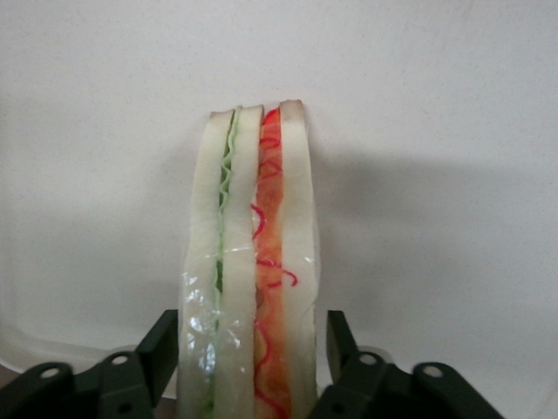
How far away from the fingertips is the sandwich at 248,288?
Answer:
50 mm
